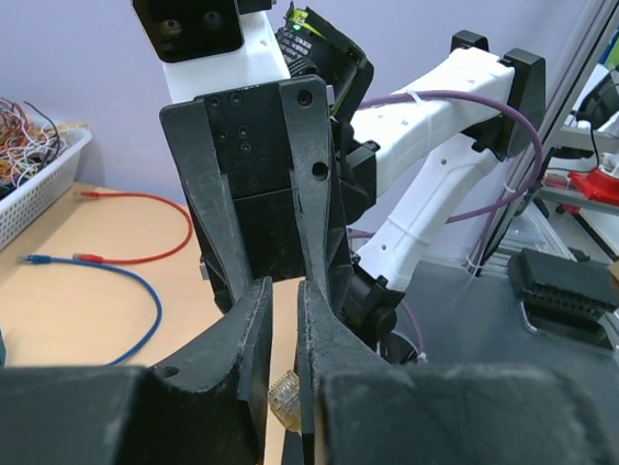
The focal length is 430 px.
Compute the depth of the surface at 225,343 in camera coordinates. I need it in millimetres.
89 millimetres
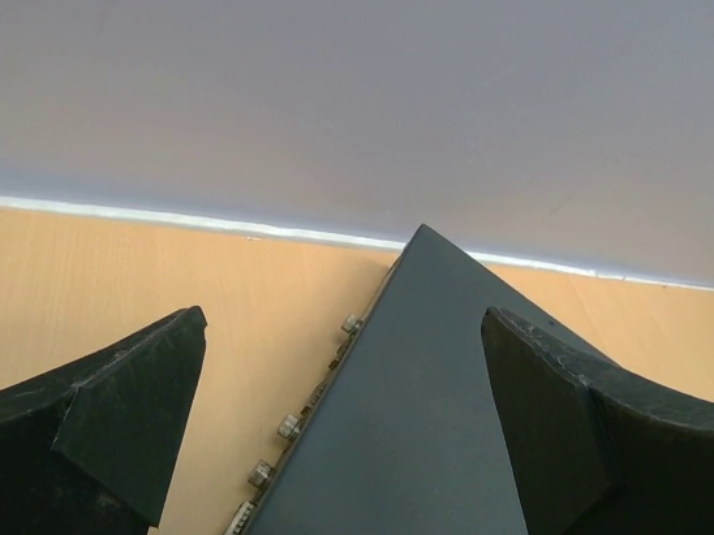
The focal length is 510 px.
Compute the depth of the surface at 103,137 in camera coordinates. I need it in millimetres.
238 millimetres
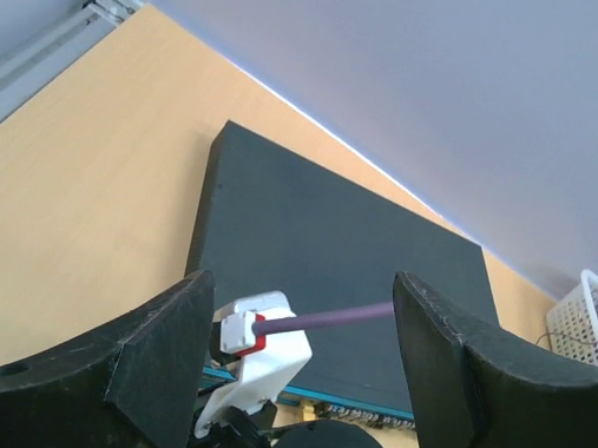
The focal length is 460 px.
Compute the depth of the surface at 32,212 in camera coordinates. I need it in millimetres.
396 millimetres
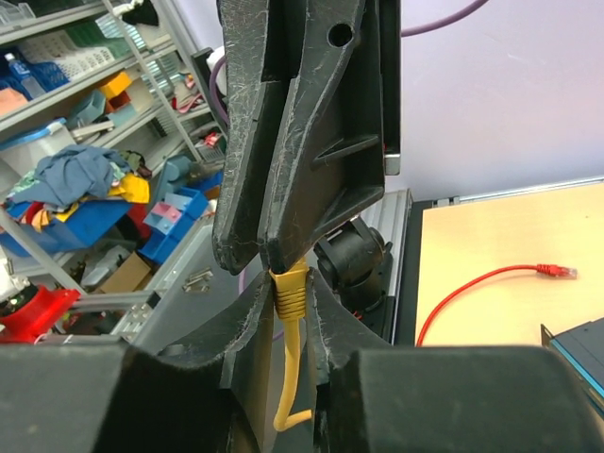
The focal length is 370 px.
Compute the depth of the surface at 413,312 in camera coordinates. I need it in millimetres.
524 millimetres
